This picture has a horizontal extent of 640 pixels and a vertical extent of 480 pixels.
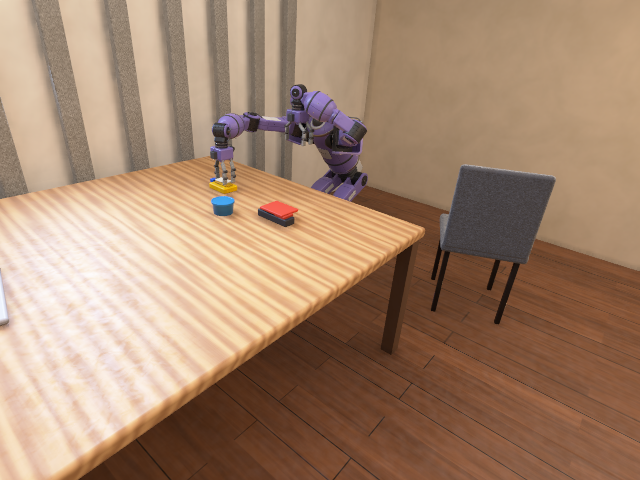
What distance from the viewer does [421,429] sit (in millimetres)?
1721

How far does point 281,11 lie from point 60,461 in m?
3.041

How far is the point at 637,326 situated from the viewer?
2.477 metres

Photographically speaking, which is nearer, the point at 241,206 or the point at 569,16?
the point at 241,206

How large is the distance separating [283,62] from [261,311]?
244.4 centimetres

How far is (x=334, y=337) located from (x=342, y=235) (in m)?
0.766

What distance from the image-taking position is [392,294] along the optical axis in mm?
1969

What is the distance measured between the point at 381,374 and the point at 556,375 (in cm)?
92.8

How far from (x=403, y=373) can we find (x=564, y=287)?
1604 mm

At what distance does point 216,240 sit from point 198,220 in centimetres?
21.2

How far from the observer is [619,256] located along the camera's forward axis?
317.0 cm

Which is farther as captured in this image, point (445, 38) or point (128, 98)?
point (445, 38)

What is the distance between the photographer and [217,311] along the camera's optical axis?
1187 millimetres

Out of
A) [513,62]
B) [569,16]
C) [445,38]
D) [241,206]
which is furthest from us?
[445,38]

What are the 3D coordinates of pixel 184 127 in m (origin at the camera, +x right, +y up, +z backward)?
(-0.874, 0.725, -2.543)

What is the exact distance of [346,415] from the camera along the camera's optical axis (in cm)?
176.0

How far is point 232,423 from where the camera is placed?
5.537 ft

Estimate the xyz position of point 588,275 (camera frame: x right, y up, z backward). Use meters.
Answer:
(2.047, -0.271, -3.007)

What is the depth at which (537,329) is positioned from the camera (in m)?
2.387

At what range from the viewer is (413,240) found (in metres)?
1.743

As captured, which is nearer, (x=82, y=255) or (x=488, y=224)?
(x=82, y=255)

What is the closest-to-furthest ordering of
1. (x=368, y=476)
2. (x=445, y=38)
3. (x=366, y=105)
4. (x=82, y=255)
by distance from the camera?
(x=82, y=255) → (x=368, y=476) → (x=445, y=38) → (x=366, y=105)

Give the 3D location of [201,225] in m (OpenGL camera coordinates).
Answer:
(-0.508, 0.062, -1.691)
